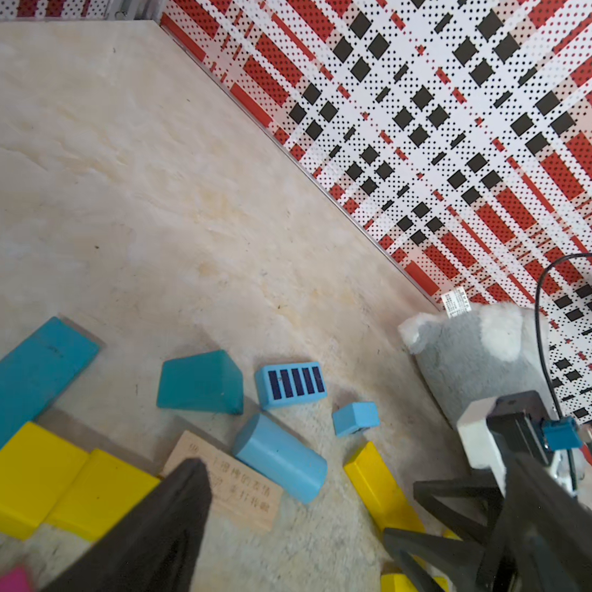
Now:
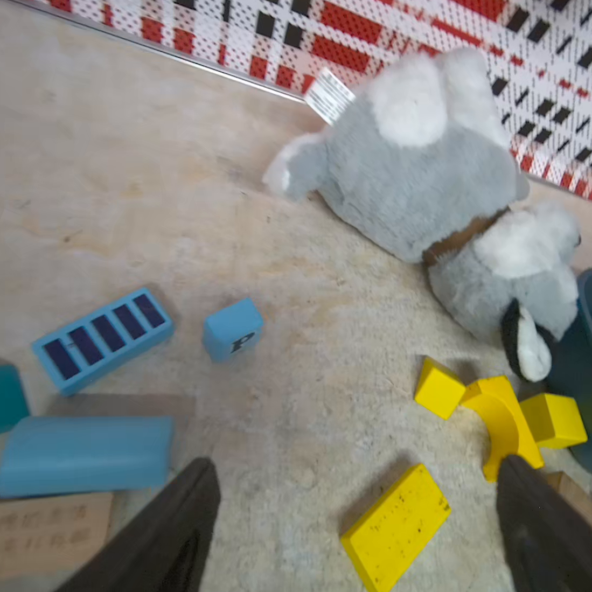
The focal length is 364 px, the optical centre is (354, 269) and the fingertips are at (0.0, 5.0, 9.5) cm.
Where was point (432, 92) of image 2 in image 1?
[517, 331]
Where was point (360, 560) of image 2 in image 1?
out of view
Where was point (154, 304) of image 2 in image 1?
[321, 377]
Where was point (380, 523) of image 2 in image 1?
out of view
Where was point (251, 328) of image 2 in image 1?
[373, 425]
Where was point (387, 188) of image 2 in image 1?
[472, 375]
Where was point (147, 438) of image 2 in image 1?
[316, 464]
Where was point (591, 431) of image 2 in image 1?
out of view
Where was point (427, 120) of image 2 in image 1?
[511, 347]
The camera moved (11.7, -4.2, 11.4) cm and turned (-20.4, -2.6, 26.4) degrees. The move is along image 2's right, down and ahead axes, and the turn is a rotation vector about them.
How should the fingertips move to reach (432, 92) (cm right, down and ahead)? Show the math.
In image 1: (517, 331)
Lens distortion: small
With the camera's turn undone = (517, 331) rotated by (20.4, 2.6, -26.4) degrees = (525, 116)
Shift in x = 525 - 432 = 93 px
Pixels from centre = 525 - 354 = 171 px
Depth = (focal length × move right - pixels from centre × move ahead) / shift = (364 × 11.7 - 171 × 11.4) / 93 = (4258.8 - 1949.4) / 93 = 2309.4 / 93 = 24.8 cm
Right of the camera ≈ 5.3 cm
Down from the camera ≈ -11.3 cm
Offset = (right, down, depth) - fingertips = (5.3, -11.3, 24.8) - (0.0, 5.0, 9.5) = (5.3, -16.3, 15.3) cm
Between the fingers? no
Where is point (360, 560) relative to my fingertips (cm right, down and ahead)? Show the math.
In image 1: out of view, so can't triangulate
Estimated depth ≈ 18.4 cm
Right of the camera ≈ 0.2 cm
Down from the camera ≈ 13.8 cm
Offset = (right, down, depth) - fingertips = (0.2, 13.8, 18.4) - (0.0, 5.0, 9.5) = (0.2, 8.8, 8.9) cm
Between the fingers? no
